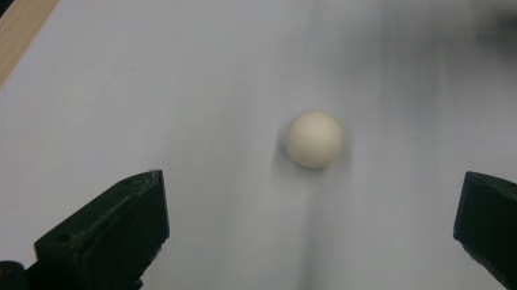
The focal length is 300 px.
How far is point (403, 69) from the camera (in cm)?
25.3
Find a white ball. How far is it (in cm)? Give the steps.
Position in the image: (314, 140)
Endpoints: (285, 139), (342, 139)
Apparent size = 342 − 285 = 57 px
Physical size ≈ 3.8 cm
Depth = focal length × physical size / apparent size = 300 × 3.8 / 57 = 20.0 cm
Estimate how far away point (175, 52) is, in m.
0.28
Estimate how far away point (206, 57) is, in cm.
27.8
